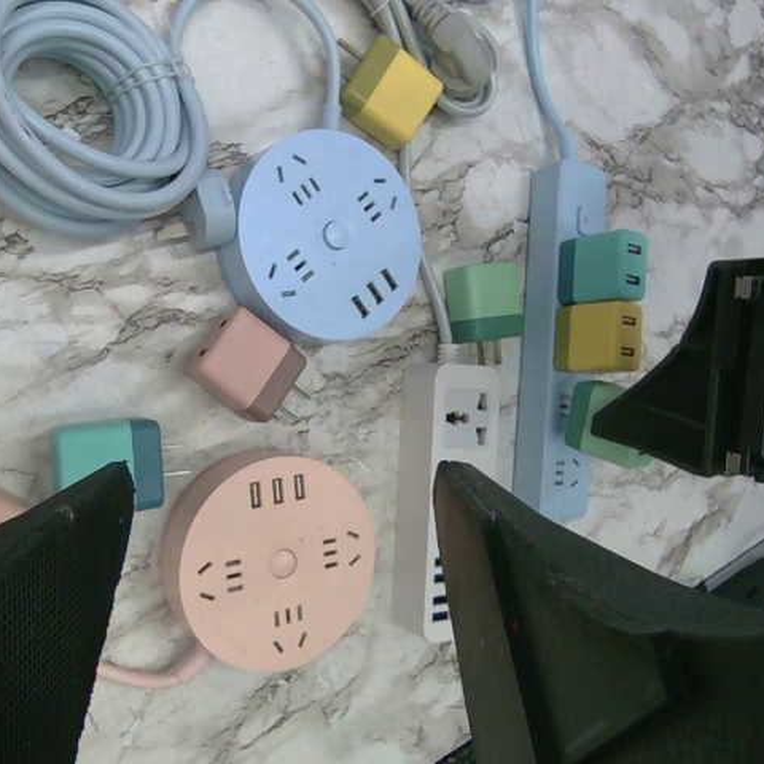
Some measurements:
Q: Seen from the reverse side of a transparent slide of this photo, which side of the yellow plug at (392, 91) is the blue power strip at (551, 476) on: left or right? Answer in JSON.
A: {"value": "left"}
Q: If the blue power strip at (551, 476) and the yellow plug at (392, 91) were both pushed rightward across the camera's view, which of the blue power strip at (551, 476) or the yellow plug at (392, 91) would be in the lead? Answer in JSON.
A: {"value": "the blue power strip"}
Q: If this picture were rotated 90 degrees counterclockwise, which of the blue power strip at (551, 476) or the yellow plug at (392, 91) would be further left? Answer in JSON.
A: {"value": "the yellow plug"}
